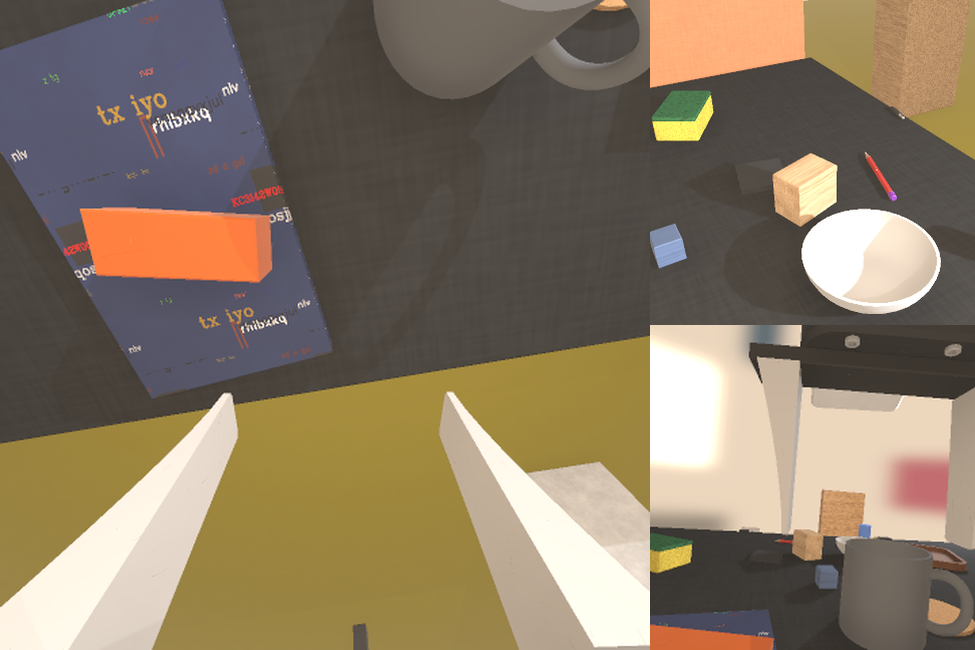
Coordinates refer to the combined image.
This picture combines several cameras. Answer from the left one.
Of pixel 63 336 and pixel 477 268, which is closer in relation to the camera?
pixel 477 268

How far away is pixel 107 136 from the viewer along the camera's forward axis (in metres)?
0.181

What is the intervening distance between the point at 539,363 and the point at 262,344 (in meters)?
1.331

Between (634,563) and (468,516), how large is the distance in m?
0.651

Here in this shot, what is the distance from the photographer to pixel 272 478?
145.7cm

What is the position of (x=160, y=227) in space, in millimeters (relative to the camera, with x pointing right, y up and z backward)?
(-80, 48, -161)

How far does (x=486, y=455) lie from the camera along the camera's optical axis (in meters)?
0.070

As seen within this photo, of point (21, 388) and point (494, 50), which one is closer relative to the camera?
point (494, 50)

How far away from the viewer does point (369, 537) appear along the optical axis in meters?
1.585

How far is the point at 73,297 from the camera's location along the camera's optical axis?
0.230 metres

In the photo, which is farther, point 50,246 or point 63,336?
point 63,336

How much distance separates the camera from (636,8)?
9.8cm

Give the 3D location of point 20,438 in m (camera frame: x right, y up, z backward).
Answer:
(-0.247, -0.093, -0.279)

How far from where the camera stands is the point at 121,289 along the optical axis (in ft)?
0.703

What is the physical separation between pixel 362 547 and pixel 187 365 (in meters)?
1.829

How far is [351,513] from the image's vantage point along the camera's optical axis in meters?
1.526

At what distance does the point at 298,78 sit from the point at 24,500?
215.7 centimetres
